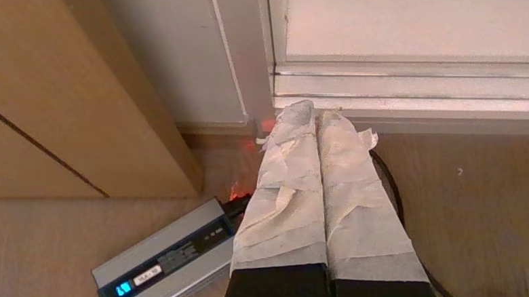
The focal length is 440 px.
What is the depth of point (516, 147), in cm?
71.2
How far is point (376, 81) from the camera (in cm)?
70.1
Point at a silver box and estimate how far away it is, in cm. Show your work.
Position in the image: (167, 263)
Endpoints: (157, 232), (193, 291)
Apparent size = sqrt((193 - 157)^2 + (291 - 232)^2) = 69 px
True size: about 9.6 cm
Depth = focal length * true size / apparent size = 440 * 9.6 / 69 = 61.2 cm
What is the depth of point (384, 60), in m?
0.711
